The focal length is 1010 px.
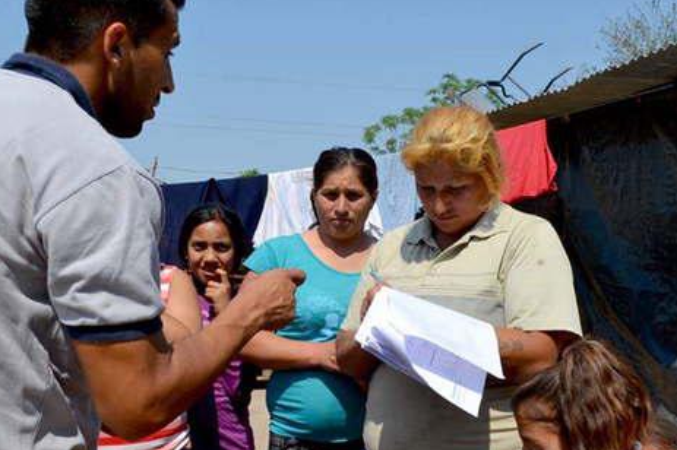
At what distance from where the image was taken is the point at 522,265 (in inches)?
101

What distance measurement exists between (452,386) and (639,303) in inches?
195

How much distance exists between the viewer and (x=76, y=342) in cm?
144

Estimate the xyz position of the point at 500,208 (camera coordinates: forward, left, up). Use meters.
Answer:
(2.78, -0.45, 0.05)

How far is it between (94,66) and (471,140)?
4.16ft

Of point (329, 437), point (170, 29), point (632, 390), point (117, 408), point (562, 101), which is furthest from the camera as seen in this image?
point (562, 101)

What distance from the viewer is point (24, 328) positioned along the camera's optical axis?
1464 millimetres

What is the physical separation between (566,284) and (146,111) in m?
1.25

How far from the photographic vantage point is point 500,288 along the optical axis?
8.58ft

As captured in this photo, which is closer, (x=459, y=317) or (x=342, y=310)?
(x=459, y=317)

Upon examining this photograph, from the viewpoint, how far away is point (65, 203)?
141 centimetres

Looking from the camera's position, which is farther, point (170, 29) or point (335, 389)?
point (335, 389)

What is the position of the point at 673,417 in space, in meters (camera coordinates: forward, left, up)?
(6.58, -2.18, -1.25)

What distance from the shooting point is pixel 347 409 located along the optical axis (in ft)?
10.4

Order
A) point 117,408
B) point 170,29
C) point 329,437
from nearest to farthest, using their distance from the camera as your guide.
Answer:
point 117,408
point 170,29
point 329,437

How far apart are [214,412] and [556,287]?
4.38 feet

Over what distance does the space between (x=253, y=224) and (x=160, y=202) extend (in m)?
9.11

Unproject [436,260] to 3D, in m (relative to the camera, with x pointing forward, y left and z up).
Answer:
(2.76, -0.27, -0.10)

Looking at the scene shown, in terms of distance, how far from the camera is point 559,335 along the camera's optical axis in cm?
253

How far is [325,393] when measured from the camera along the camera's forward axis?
125 inches

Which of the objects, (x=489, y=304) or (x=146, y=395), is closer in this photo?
(x=146, y=395)

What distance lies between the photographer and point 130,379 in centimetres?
146

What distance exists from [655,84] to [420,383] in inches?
176
